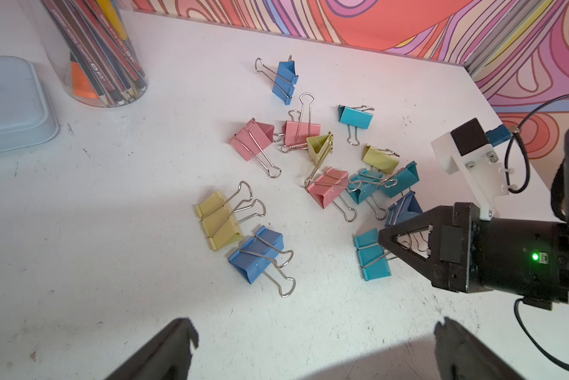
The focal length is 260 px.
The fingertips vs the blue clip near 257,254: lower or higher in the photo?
Lower
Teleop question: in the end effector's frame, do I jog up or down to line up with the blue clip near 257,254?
Down
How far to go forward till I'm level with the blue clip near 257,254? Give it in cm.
14.0 cm
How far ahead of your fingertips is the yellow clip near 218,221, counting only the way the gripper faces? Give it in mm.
162 mm
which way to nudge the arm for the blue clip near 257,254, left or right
Left
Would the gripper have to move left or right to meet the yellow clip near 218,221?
Left
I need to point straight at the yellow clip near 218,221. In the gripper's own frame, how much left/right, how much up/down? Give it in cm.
Left by 9.6 cm and down by 6.3 cm
